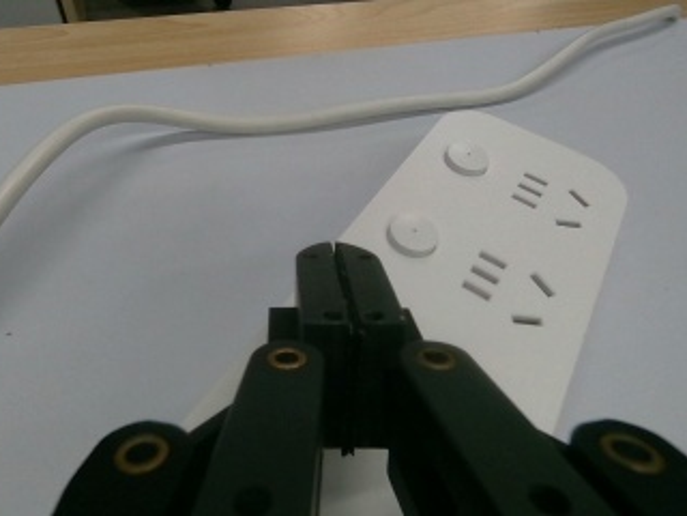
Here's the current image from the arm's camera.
### Would a ruler show the round button near (411,233) as wider than 3 centimetres?
no

### Straight-line distance, the strip near (518,248) to the round button near (411,233)? No need to be exact. Write numbers in words.
three centimetres

